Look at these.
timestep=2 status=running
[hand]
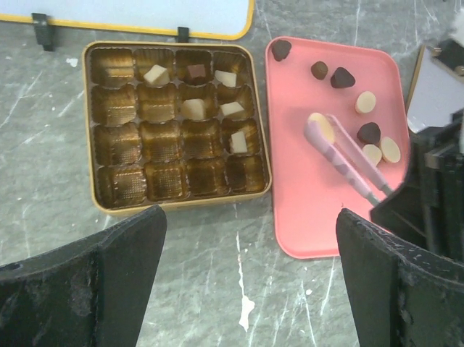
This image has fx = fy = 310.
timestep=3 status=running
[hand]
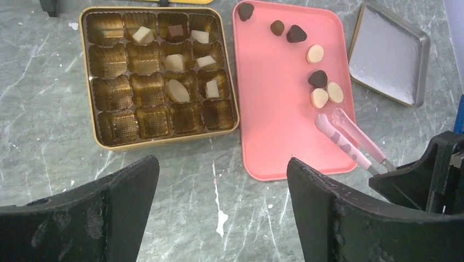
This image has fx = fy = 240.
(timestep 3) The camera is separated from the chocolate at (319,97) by 40.8 centimetres.
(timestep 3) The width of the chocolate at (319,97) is 3.2 centimetres.
